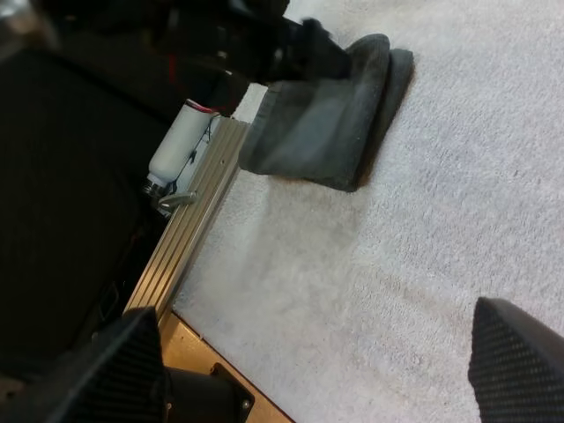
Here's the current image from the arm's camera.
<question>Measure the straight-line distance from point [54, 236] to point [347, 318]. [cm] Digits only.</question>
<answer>88.8</answer>
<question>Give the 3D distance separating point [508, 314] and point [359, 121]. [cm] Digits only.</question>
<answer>45.2</answer>
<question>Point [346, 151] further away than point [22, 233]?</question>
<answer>No</answer>
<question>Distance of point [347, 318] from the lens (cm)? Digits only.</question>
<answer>49.3</answer>
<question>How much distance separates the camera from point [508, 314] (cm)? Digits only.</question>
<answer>9.9</answer>
